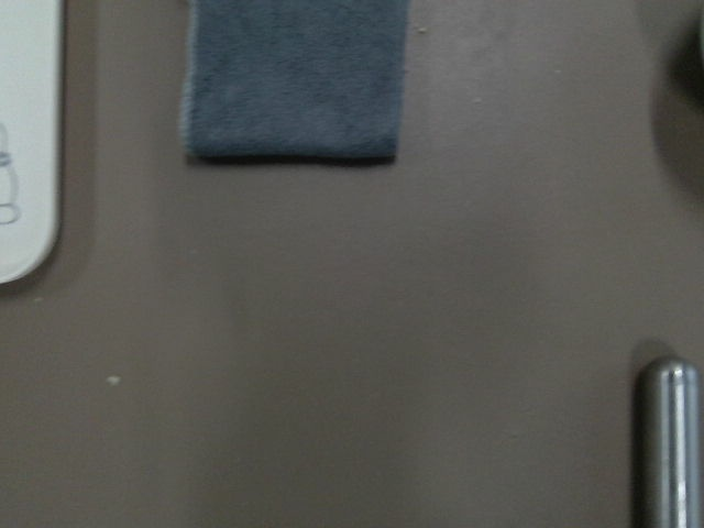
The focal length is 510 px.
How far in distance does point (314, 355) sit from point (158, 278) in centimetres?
9.9

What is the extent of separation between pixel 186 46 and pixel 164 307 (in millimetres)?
155

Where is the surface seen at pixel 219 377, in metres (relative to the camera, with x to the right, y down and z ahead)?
(-0.074, 0.064, 0.283)

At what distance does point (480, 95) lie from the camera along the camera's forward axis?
28.5 cm

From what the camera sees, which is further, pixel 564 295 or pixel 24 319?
pixel 24 319

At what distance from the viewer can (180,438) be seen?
282mm

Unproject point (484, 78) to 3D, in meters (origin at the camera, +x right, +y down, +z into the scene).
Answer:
(0.074, -0.103, 0.286)

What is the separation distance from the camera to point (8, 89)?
0.307 meters

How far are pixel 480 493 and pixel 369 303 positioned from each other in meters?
0.115

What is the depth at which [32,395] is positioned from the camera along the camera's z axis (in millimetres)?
290

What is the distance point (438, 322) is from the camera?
0.906 ft

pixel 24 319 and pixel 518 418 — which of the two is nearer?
pixel 518 418

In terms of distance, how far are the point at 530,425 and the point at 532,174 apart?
13.5cm

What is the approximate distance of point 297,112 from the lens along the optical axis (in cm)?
28.2

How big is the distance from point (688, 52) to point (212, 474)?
0.349 metres

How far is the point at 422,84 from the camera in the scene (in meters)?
0.289

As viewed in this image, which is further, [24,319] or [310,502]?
[24,319]

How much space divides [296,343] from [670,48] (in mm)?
263

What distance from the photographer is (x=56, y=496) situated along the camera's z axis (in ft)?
0.931

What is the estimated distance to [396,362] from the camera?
0.276 meters

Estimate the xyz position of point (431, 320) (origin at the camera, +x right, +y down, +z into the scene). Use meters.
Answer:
(0.043, 0.032, 0.277)
